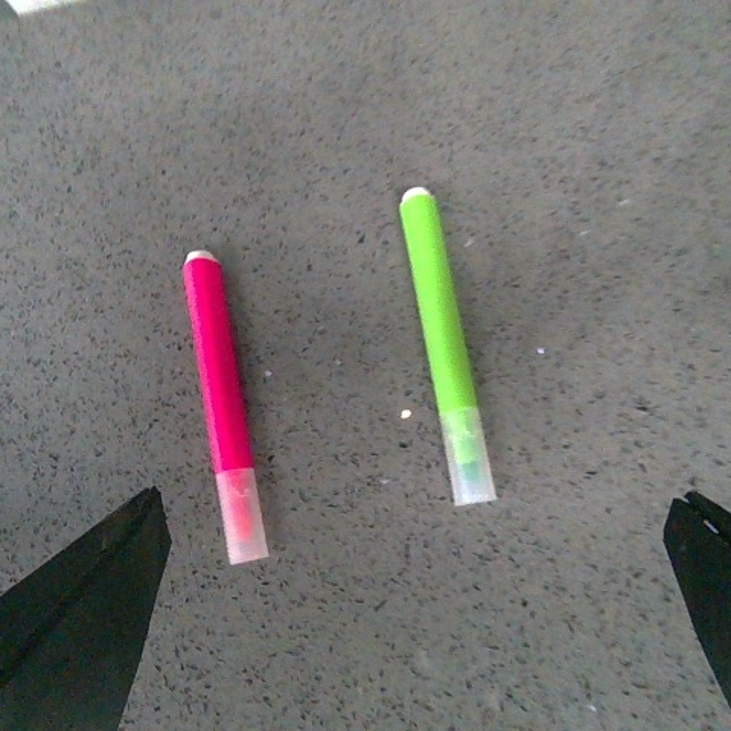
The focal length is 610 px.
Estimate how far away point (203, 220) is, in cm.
28.0
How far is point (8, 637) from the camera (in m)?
0.07
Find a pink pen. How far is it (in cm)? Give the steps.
Position in the image: (226, 414)
Endpoints: (199, 252), (249, 560)
Span in pixels = sqrt((249 - 199)**2 + (560 - 252)**2) = 312 px
Actual span ~ 12.9 cm
Distance = focal length * actual span / span in pixels = 610 * 12.9 / 312 = 25.2 cm
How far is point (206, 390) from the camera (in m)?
0.24
